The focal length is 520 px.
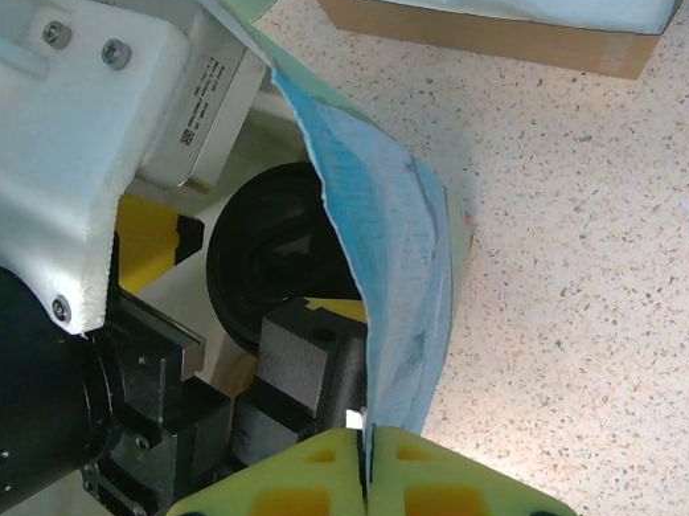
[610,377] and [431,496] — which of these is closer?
[431,496]

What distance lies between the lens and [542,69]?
0.328 metres

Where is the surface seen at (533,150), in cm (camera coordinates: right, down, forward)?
(12.1, -6.9, 32.8)

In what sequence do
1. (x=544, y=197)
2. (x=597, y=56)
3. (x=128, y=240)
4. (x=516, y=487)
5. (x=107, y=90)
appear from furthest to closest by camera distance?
(x=544, y=197) → (x=597, y=56) → (x=128, y=240) → (x=107, y=90) → (x=516, y=487)

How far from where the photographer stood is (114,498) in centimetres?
13.6

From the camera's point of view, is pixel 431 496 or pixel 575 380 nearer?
pixel 431 496

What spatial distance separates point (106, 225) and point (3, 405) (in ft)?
0.140

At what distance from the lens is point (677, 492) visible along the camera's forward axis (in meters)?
0.291

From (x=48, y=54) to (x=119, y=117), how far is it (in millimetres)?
27

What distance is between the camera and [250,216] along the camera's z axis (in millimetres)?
226

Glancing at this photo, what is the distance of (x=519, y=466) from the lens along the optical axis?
1.051 ft

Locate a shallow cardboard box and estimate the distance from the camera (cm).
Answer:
(503, 27), 29.4 cm

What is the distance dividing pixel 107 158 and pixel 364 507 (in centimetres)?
8.6

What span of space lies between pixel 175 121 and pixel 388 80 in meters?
0.266

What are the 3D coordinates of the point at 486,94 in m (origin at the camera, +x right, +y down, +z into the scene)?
(0.093, -0.108, 0.339)

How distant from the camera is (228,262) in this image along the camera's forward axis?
0.227m

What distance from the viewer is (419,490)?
70 mm

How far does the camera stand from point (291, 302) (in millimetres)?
138
